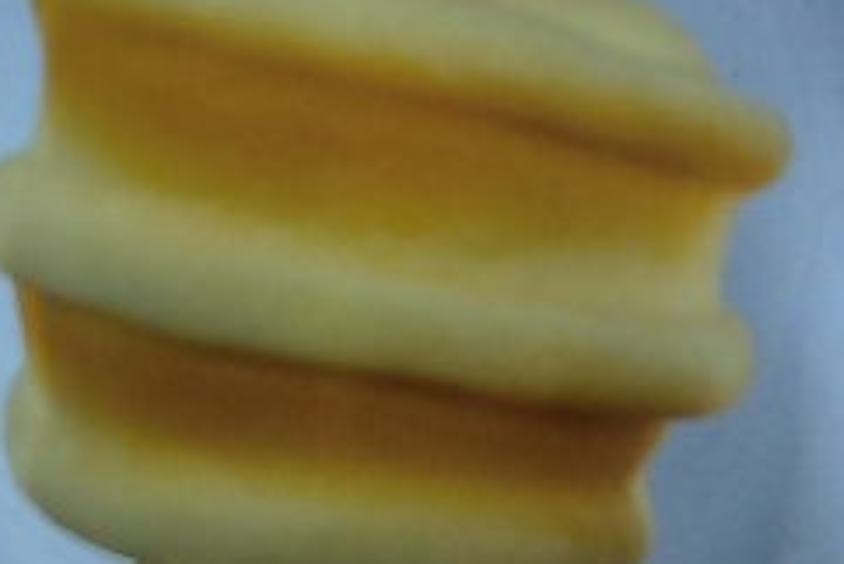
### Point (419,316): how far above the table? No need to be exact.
Measured up from the table, point (419,316) is at 9 centimetres.

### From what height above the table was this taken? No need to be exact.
The lens's height over the table is 20 centimetres.

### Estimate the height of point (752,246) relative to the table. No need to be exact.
Relative to the table, the height of point (752,246) is 0 centimetres.

